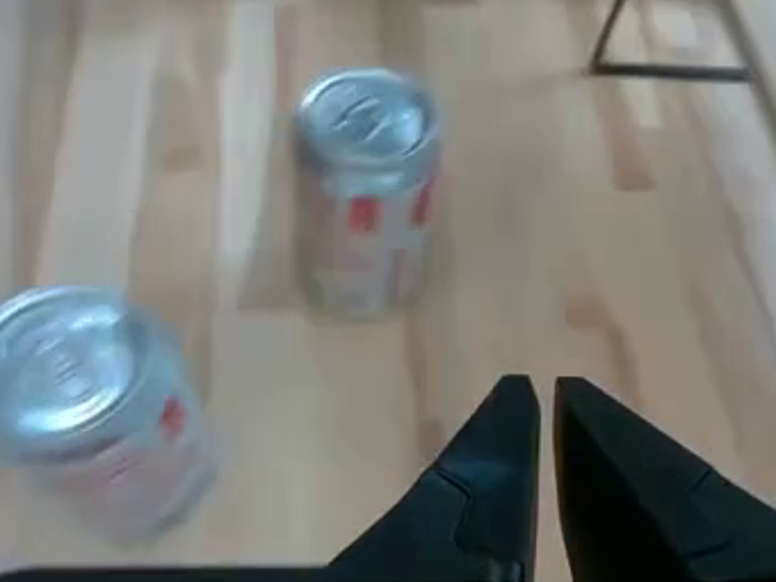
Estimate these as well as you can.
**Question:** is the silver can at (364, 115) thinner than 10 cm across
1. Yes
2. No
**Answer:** 1.

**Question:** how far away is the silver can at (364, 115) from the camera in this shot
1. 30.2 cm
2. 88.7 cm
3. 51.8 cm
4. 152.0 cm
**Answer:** 1.

